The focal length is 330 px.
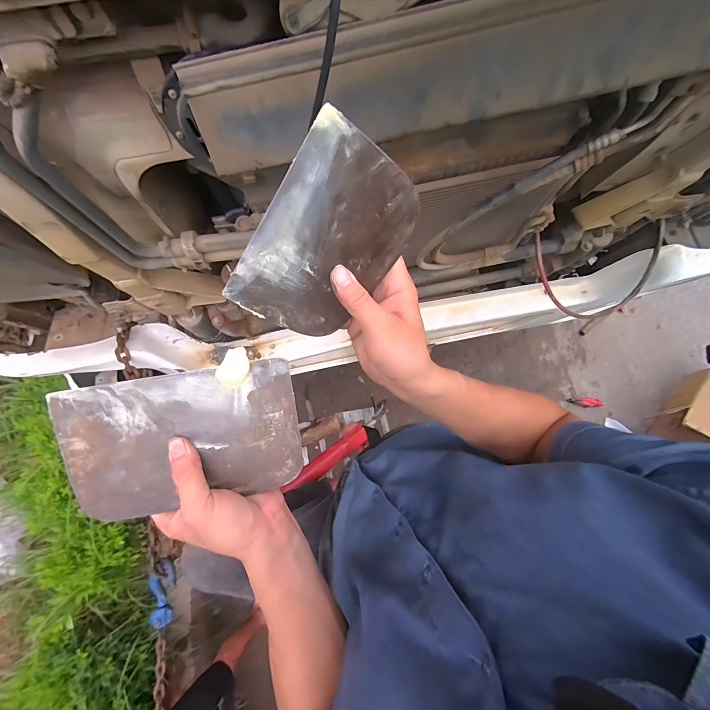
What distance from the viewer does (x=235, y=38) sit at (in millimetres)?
337

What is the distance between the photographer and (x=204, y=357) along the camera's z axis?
111.2 centimetres

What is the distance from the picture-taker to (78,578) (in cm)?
149.4

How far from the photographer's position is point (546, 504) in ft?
0.777

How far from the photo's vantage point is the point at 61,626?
1426mm

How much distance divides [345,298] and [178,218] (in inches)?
20.13

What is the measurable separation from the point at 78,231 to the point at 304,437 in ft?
2.671

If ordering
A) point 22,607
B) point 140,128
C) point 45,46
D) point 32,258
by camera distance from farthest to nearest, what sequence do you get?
point 22,607 → point 32,258 → point 140,128 → point 45,46

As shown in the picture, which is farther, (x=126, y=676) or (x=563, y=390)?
(x=563, y=390)

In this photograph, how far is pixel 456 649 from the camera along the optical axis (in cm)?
20.5

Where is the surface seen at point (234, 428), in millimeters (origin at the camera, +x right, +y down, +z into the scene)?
(-104, 63, 287)

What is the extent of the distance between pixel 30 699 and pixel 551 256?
2603 mm

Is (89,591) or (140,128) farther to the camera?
(89,591)

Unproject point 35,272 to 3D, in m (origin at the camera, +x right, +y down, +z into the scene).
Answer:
(-0.573, -0.148, 0.597)

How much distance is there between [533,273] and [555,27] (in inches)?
36.33

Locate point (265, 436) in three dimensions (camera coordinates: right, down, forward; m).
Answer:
(-0.078, 0.071, 0.291)

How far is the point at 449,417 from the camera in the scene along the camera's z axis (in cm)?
33.7

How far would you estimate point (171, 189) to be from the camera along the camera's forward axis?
0.615m

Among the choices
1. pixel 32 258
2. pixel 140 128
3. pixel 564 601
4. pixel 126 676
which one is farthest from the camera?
pixel 126 676

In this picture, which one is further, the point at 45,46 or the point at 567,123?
the point at 567,123

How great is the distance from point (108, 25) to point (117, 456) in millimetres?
371

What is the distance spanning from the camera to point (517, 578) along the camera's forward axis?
0.678ft

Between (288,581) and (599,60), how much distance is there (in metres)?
0.582
